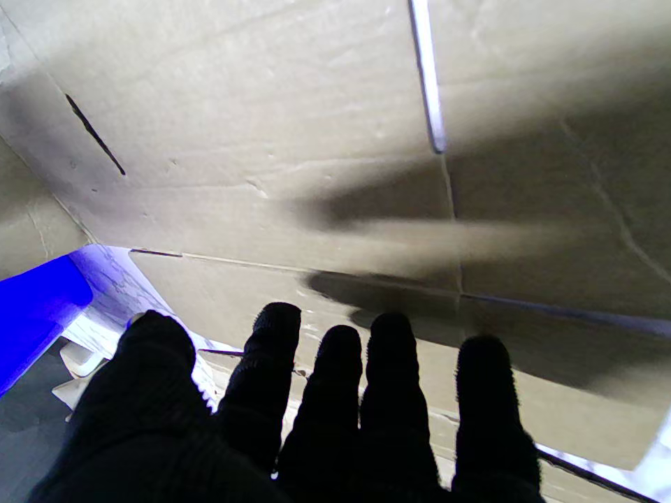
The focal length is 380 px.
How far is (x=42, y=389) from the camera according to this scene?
2.841ft

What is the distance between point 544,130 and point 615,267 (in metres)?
0.04

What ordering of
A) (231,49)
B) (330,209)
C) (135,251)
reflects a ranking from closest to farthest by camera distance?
(231,49)
(330,209)
(135,251)

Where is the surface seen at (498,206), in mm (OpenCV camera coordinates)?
(44, -12, 108)

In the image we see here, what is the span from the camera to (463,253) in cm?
12.5

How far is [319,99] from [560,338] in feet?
0.36

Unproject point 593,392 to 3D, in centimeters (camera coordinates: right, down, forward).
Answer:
(9.3, 5.1, 14.2)

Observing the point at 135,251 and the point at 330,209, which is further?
the point at 135,251

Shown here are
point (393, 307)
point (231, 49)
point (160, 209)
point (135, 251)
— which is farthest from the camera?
point (135, 251)

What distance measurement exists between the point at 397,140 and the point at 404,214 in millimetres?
26

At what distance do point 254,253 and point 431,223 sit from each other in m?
0.09

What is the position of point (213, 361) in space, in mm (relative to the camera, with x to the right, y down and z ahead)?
(-113, 102, 341)

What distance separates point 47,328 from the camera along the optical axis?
0.35 metres

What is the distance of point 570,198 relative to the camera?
9.8cm

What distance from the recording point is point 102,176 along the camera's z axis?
199 mm

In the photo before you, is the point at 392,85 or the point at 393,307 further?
the point at 393,307

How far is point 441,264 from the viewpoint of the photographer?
0.13 metres

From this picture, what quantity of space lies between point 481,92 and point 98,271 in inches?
13.40

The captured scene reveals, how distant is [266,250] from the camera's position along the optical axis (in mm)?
175

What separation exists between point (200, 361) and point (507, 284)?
304 mm

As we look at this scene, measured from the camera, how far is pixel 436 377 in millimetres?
181

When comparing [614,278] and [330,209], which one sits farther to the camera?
[330,209]

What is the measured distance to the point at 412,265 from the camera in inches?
5.46
